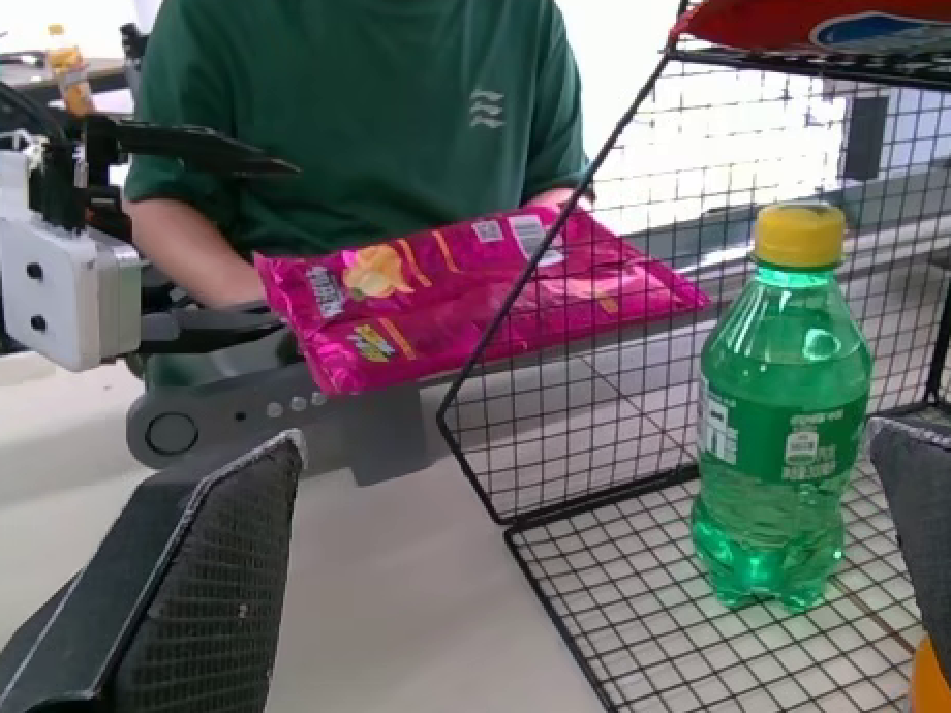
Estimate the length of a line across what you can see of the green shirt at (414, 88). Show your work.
Real size ≈ 45.7 cm
Edge pixels: (141, 88), (579, 88)
Apparent size = 579 − 141 = 438 px
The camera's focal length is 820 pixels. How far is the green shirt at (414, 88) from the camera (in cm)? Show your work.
Distance = focal length × real size ÷ apparent size = 820 × 45.7 ÷ 438 = 85.6 cm
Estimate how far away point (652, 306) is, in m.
0.431
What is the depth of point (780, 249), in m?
0.278
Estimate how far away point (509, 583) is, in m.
0.362
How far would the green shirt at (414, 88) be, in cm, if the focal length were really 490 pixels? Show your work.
Distance = focal length × real size ÷ apparent size = 490 × 45.7 ÷ 438 = 51.1 cm
